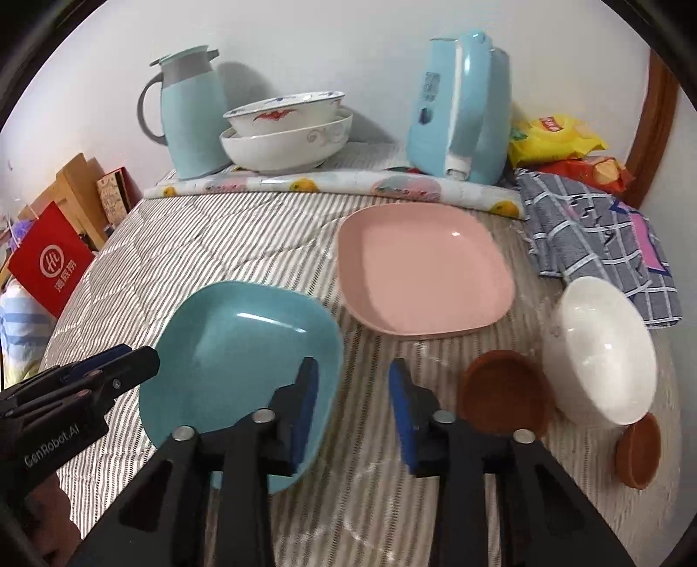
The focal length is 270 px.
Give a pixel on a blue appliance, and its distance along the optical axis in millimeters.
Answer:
(461, 109), 196 millimeters

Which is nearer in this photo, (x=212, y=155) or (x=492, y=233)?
(x=492, y=233)

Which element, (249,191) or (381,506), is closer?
(381,506)

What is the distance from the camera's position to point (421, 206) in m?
0.250

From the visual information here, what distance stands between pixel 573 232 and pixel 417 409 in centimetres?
24.5

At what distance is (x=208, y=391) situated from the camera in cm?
17.0

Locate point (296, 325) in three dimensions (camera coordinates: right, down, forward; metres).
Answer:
(-0.041, 0.020, 0.190)

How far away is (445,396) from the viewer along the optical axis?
0.173m

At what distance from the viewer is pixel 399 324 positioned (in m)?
0.209

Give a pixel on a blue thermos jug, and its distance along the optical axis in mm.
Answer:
(187, 113), 286 mm

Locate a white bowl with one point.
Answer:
(603,349)

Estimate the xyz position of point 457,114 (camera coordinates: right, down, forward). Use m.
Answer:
(0.101, -0.179, 0.203)

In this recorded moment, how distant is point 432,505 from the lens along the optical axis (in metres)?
0.128

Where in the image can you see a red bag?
(52, 262)

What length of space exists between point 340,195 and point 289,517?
326 millimetres

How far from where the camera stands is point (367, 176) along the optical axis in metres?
0.293

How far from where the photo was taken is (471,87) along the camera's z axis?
0.176m

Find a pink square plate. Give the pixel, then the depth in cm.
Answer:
(424, 268), 24.2 cm

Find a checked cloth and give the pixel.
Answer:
[601, 234]

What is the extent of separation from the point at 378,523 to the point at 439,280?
0.660 ft

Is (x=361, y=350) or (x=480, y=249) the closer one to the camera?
(x=361, y=350)

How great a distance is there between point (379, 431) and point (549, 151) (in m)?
0.415

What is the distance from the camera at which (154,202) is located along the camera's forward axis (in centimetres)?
35.6
